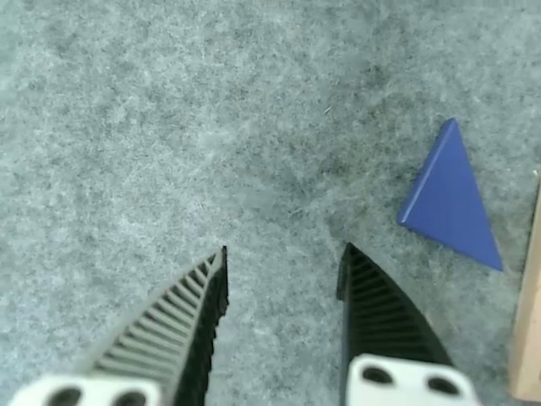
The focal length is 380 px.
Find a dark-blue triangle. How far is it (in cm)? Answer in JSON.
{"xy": [448, 199], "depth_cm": 15.9}
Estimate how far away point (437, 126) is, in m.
0.165
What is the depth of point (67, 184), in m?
0.165
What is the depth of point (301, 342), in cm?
17.2
